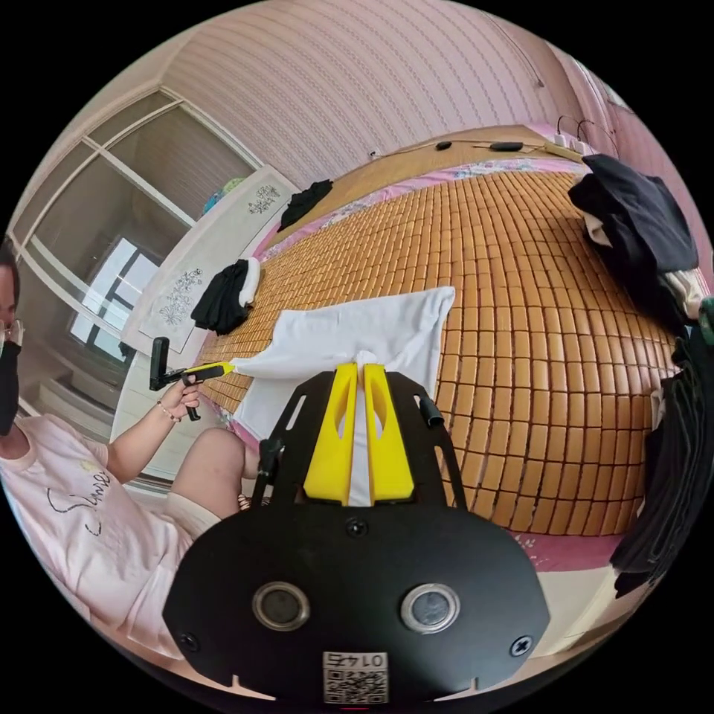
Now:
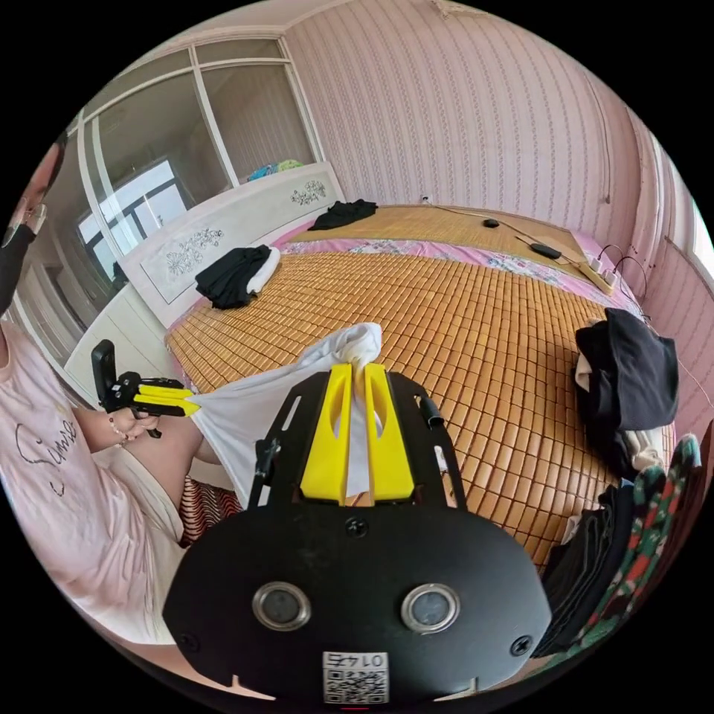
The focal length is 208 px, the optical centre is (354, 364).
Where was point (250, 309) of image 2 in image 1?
[250, 320]
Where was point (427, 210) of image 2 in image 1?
[378, 162]
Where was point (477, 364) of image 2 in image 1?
[484, 264]
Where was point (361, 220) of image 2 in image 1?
[321, 199]
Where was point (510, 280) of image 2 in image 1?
[483, 181]
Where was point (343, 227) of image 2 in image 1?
[308, 213]
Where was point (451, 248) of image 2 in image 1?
[414, 181]
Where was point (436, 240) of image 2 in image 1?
[397, 181]
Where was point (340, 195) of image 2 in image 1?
[293, 188]
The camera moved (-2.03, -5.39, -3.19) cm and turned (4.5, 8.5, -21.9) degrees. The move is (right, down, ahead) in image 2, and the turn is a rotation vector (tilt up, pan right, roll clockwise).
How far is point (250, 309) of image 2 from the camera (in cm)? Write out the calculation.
In image 1: (250, 320)
Lens distortion: too large to triangulate
Depth by eye ≈ 65.8 cm
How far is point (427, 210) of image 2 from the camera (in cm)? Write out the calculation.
In image 1: (378, 162)
Lens distortion: too large to triangulate
Depth by eye ≈ 110.2 cm
